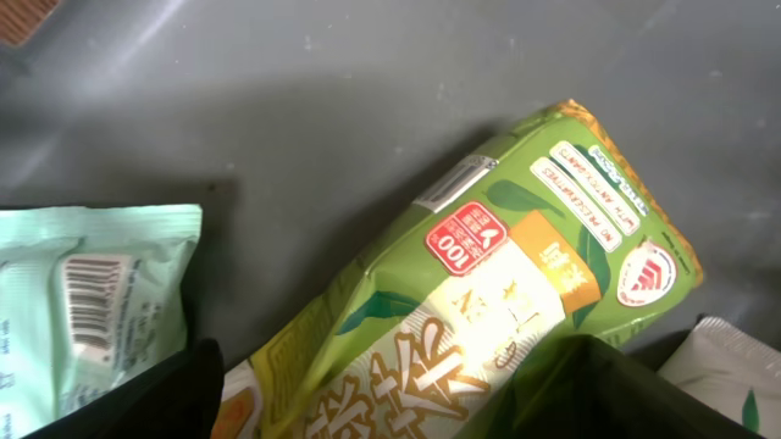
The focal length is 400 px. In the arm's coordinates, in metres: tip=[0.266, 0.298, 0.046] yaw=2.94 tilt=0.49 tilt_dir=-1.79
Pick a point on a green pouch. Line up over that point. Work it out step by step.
Green pouch: at (391, 335)
Spot straight below the gripper: (388, 360)
Gap right in the picture ≈ 0.000 m
Gap up in the picture ≈ 0.009 m
Picture right, in the arm's axes = (cos(yaw), sin(yaw)) = (cos(2.94), sin(2.94)) = (-0.980, 0.200)
Picture up, in the arm's axes = (-sin(yaw), cos(yaw)) = (-0.200, -0.980)
Move = gap right · picture right + gap up · picture up = 0.000 · (-0.980, 0.200) + 0.009 · (-0.200, -0.980) = (-0.002, -0.009) m
Target = tip + move = (0.266, 0.298) + (-0.002, -0.009) = (0.264, 0.289) m
Distance to move = √((-0.002)² + (-0.009)²) = 0.009 m
Lined up before moving (within 0.02 m)? 0.009 < 0.02, so yes
